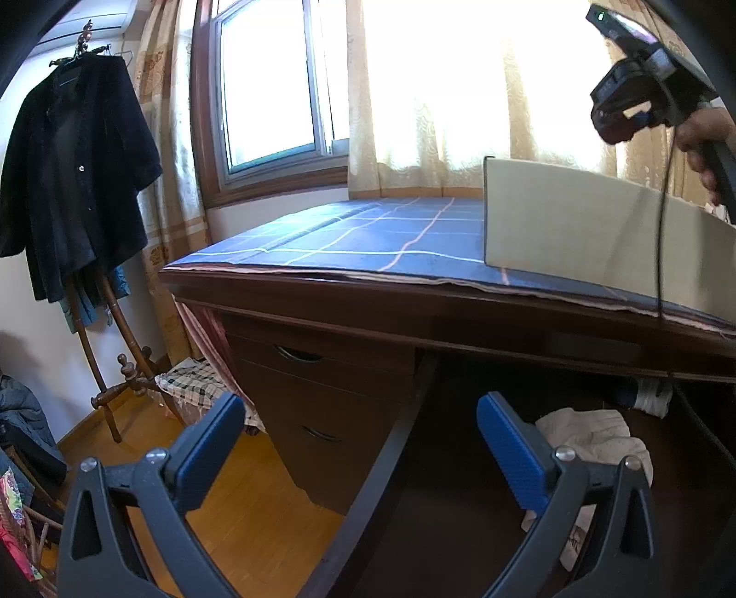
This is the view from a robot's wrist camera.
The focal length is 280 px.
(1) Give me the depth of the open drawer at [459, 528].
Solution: About 15.5cm
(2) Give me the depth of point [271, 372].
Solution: About 39.3cm
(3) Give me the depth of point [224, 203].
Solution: About 104.5cm
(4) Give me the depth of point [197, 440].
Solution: About 7.2cm
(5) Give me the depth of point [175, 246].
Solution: About 106.1cm
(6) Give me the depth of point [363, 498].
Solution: About 12.7cm
